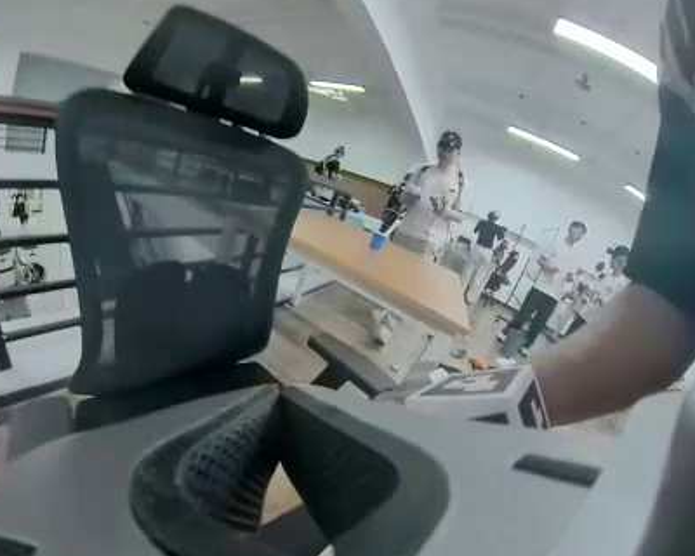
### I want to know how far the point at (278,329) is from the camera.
It's about 168.9 centimeters away.

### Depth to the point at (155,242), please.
Approximately 36.0 centimeters.

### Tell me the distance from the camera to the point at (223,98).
The depth is 35.9 centimeters.

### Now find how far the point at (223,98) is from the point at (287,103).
That's roughly 13.7 centimeters.

